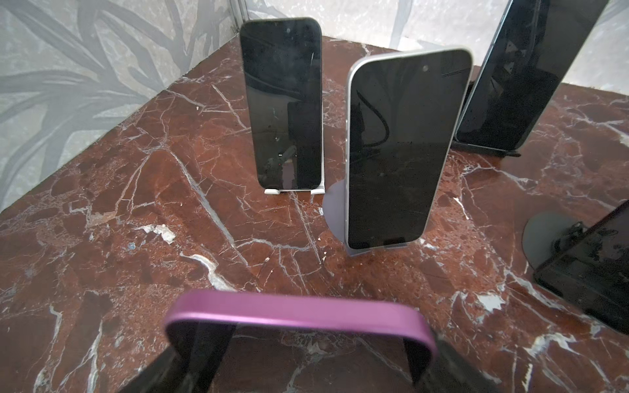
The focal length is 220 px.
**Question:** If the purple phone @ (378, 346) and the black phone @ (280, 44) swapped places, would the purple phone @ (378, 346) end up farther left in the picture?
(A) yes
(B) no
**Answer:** (A) yes

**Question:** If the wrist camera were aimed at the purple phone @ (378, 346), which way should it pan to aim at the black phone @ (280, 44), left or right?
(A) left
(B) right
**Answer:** (A) left

